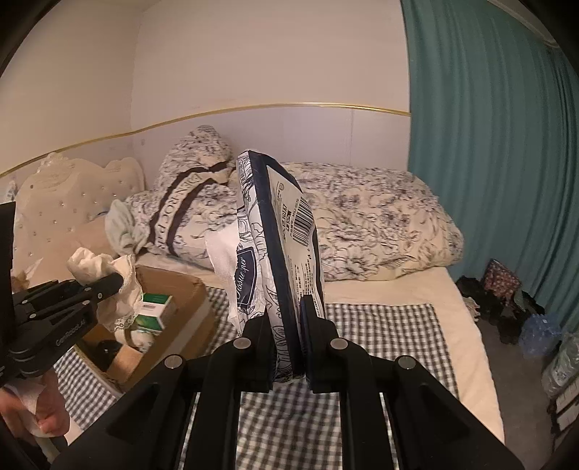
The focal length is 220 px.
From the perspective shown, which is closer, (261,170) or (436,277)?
(261,170)

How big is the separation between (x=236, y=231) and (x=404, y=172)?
3.022ft

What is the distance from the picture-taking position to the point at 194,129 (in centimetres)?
100.9

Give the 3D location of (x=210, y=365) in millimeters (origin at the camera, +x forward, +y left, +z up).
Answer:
(66, 27, -42)

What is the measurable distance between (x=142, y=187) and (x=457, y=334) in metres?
2.156

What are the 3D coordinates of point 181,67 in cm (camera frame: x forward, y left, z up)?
(109.5, 78.3, 127.1)

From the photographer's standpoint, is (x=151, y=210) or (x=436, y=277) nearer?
(x=436, y=277)

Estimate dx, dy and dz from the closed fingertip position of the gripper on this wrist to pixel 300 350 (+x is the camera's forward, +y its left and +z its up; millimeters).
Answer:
(-34, -4, -13)

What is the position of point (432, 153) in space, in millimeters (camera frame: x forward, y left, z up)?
(1049, -846, 533)

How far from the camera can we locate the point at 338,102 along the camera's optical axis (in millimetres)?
1043

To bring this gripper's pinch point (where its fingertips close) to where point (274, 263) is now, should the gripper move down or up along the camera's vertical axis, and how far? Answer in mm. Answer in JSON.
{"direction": "up", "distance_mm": 27}

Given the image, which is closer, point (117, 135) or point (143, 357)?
point (143, 357)

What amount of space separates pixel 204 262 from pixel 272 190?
0.607 m

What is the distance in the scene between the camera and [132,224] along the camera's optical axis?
2.541 feet

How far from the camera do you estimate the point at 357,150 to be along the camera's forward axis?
3.748 feet

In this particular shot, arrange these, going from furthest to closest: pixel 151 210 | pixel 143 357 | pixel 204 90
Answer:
pixel 204 90
pixel 151 210
pixel 143 357

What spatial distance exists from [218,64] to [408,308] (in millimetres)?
1643

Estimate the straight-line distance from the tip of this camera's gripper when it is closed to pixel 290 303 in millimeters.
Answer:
35

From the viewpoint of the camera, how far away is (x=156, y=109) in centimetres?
128.4

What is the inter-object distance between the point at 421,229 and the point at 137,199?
106.6 cm

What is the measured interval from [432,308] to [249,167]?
568 millimetres

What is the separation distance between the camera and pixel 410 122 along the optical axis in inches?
38.65

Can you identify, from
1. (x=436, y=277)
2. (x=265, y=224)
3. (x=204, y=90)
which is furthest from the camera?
(x=204, y=90)

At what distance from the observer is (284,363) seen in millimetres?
94

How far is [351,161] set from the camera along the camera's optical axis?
46.39 inches

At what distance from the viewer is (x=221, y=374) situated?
0.201 feet

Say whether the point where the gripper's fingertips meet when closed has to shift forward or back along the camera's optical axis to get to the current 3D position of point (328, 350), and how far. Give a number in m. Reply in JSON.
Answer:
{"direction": "back", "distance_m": 0.053}
